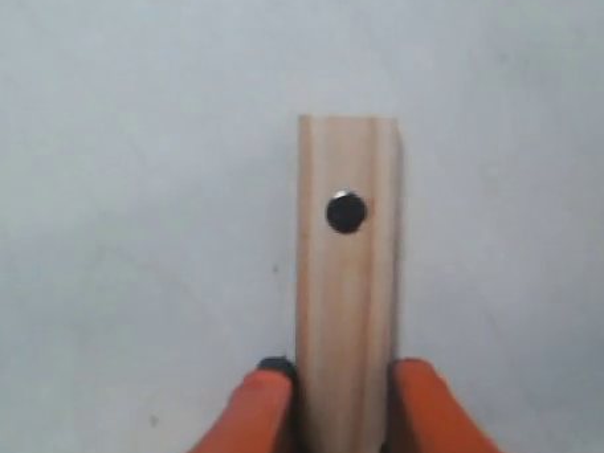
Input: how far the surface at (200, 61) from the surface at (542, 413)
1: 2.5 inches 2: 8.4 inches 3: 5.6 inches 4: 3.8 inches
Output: 4: 3.8 inches
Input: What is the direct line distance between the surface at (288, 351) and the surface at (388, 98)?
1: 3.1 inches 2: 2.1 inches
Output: 2: 2.1 inches
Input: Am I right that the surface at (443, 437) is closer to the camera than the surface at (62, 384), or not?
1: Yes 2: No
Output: 1: Yes
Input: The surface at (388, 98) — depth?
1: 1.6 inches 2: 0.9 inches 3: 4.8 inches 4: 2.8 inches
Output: 3: 4.8 inches
